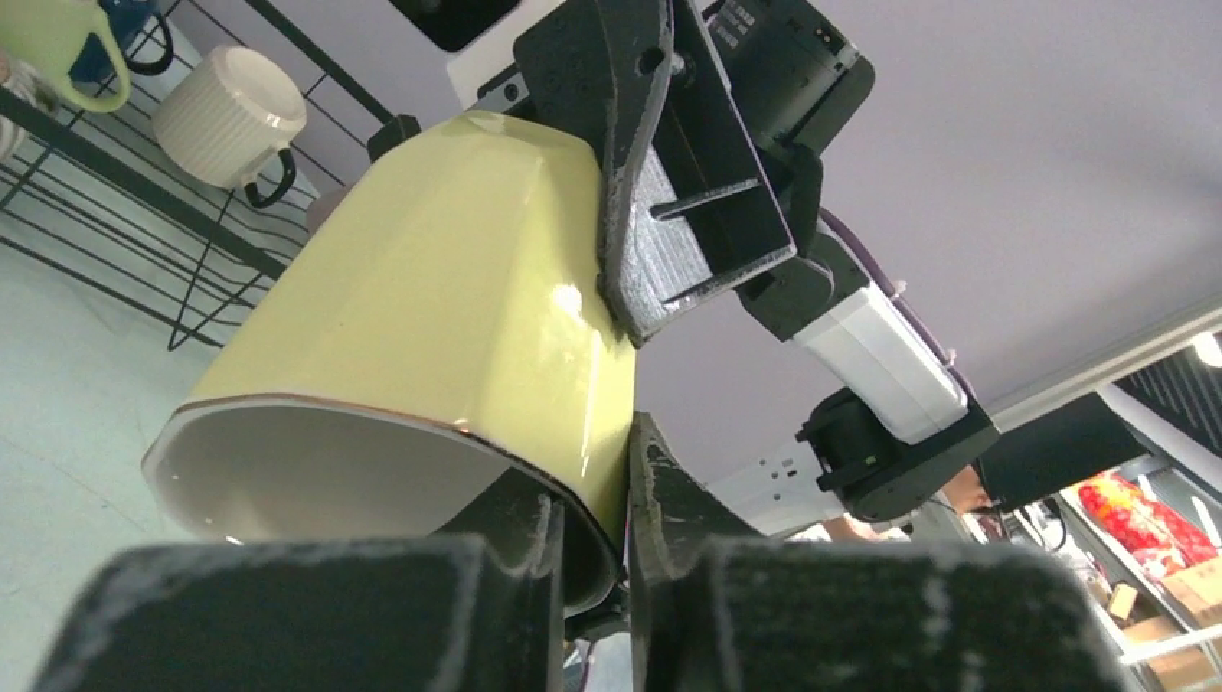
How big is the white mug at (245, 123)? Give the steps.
Physical size ≈ 12.0 cm
Endpoints: (197, 178), (287, 76)
Apparent size = √((287 − 197)² + (178 − 76)²) = 136 px
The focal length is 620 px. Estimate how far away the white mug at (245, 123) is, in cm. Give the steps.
Depth = focal length × physical size ÷ apparent size = 620 × 12.0 ÷ 136 = 54.7 cm
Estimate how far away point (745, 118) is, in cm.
24.9
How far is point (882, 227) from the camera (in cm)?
73.2
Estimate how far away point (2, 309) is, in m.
0.38
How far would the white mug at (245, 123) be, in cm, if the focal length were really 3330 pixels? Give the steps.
Depth = focal length × physical size ÷ apparent size = 3330 × 12.0 ÷ 136 = 293.8 cm
